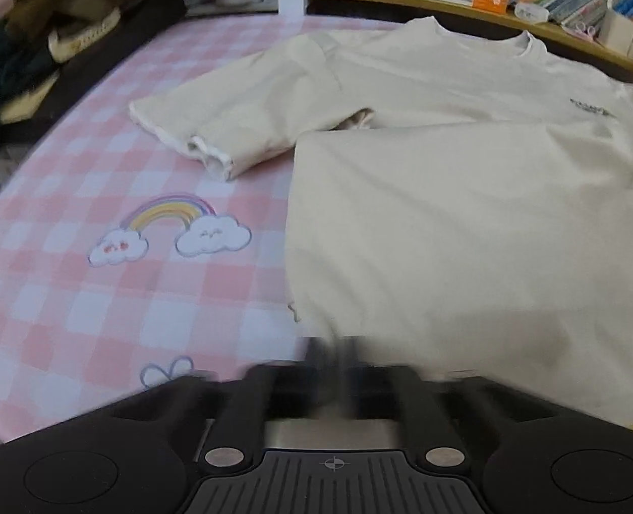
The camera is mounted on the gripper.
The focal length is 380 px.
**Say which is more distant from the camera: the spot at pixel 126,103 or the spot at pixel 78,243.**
the spot at pixel 126,103

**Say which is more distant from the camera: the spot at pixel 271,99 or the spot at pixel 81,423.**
the spot at pixel 271,99

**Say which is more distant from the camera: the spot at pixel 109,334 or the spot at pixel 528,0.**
the spot at pixel 528,0

